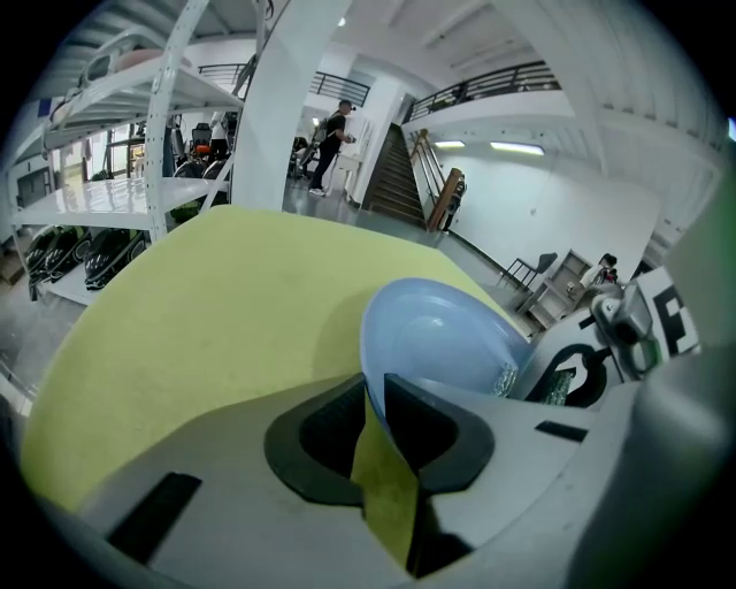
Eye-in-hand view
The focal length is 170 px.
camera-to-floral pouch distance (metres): not in frame
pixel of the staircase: (397,180)
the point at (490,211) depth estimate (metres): 3.2
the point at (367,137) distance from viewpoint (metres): 2.5
